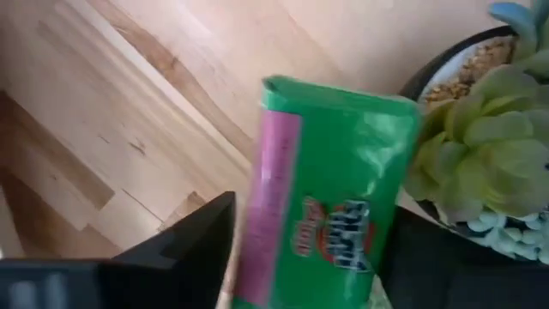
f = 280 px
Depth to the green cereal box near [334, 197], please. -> 0.077 meters or so.
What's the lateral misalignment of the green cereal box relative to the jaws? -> Roughly 0.006 meters right.
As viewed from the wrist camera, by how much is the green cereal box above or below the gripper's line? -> Go 0.018 meters up.
